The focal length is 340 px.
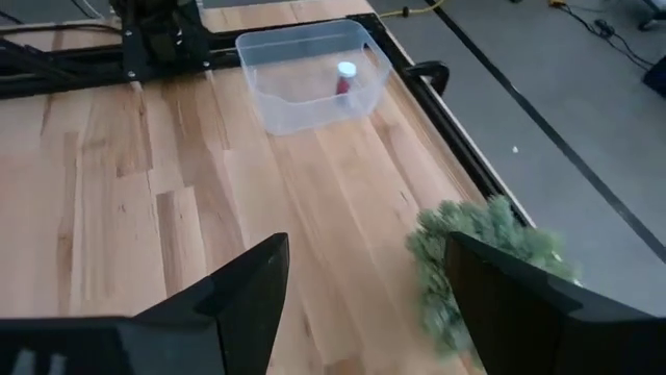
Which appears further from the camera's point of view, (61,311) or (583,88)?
(583,88)

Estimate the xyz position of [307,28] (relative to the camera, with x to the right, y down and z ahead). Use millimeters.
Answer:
(-50, -248, 527)

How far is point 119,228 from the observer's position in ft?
1.226

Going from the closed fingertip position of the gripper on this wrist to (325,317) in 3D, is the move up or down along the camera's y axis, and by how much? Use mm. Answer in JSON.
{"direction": "down", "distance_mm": 116}

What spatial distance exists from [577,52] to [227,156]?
2735 millimetres

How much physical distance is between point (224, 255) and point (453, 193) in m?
0.298

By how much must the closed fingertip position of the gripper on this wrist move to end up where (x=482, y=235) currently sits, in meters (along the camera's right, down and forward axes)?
(0.105, 0.021, 0.162)

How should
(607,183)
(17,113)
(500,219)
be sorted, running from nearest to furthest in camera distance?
(500,219)
(17,113)
(607,183)

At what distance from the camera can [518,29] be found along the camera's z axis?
2.393m

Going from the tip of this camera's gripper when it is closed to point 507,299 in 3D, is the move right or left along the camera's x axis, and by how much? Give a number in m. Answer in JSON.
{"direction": "right", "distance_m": 0.026}

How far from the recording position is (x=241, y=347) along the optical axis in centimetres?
6.8

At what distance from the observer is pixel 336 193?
43.1 centimetres

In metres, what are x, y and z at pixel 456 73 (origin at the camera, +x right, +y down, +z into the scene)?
(0.702, -0.679, 2.015)

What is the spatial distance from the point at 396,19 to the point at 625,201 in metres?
1.701

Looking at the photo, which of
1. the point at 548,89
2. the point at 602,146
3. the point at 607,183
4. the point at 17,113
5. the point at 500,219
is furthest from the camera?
the point at 548,89

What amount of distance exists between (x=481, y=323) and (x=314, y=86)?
0.499 meters

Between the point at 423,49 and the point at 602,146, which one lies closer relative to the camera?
the point at 602,146

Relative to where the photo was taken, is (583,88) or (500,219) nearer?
(500,219)

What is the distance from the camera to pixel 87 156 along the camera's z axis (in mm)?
421

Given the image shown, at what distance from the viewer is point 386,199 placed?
43.4 cm

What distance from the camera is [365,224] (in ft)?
1.346

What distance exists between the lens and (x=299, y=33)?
1.740 ft

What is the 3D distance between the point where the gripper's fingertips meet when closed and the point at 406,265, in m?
0.294

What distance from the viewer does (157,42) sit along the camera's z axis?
47.8 centimetres

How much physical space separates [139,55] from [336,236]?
1.317ft

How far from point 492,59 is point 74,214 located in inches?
92.03

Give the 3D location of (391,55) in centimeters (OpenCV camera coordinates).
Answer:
(9.2, -22.9, 58.9)
